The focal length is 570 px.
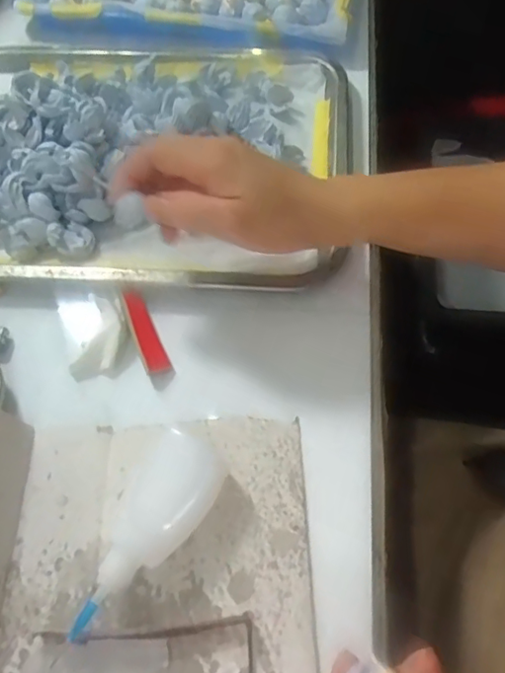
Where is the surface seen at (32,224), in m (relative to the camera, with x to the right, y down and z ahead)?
(-0.155, -0.080, 0.408)

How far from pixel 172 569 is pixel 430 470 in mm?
244

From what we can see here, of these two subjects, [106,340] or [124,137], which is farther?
[124,137]

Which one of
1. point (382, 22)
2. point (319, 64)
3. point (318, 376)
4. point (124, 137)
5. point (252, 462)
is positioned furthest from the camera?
point (382, 22)

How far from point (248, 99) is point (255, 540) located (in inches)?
13.97

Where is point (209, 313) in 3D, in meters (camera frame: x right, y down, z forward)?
(-0.029, -0.016, 0.386)

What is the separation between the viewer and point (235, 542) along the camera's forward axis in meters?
0.313

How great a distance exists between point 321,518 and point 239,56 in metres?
0.397

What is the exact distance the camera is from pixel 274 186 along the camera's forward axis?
320mm

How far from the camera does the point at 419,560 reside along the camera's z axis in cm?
41.7

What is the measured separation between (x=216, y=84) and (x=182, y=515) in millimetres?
358

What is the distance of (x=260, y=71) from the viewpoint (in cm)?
48.9

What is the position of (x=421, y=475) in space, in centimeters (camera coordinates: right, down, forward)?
(13.7, 11.1, 46.2)

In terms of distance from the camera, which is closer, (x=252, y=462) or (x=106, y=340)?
(x=252, y=462)

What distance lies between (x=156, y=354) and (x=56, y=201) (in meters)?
0.141

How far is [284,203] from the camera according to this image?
322 millimetres

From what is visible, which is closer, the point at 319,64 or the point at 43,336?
the point at 43,336

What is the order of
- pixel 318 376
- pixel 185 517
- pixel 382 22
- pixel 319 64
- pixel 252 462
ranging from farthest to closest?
1. pixel 382 22
2. pixel 319 64
3. pixel 318 376
4. pixel 252 462
5. pixel 185 517

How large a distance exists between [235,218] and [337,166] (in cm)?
16.0

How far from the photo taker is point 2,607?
0.992 ft

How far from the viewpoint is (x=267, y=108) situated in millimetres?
473

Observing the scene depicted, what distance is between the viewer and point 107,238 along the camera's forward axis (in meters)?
0.429

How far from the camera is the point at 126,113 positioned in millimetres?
445
